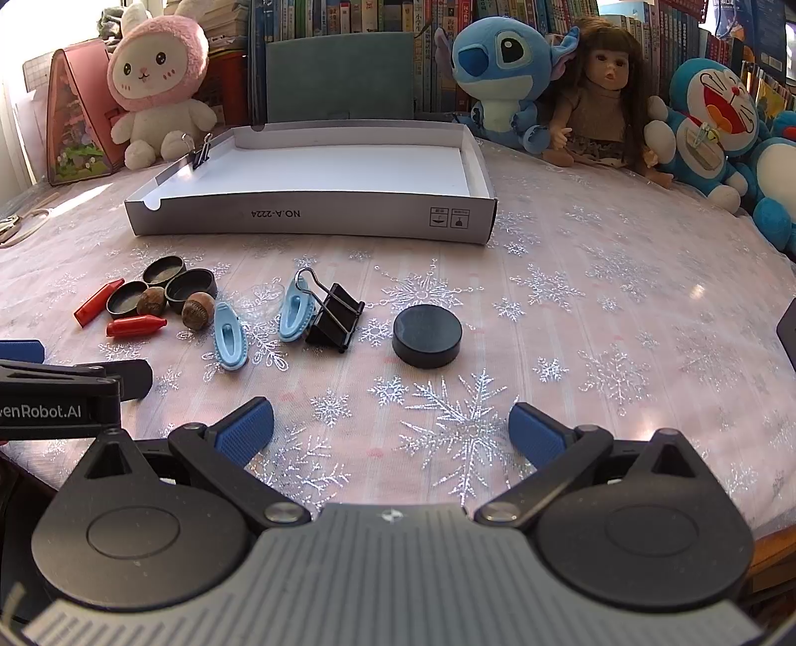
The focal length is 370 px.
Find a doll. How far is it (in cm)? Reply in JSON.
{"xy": [598, 122], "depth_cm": 40.4}
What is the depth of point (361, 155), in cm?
38.4
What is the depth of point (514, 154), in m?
0.421
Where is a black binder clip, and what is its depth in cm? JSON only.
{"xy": [336, 321], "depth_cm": 18.1}
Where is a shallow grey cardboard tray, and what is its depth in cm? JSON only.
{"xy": [172, 202], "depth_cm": 24.2}
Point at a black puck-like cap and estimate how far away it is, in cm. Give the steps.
Location: (427, 333)
Edges: (393, 333), (460, 339)
Apparent size = √((460 - 393)² + (339 - 333)²) = 67 px
Actual size ≈ 3.2 cm
Distance = focal length × actual size / apparent size = 370 × 3.2 / 67 = 17.7 cm
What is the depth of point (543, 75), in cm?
35.8
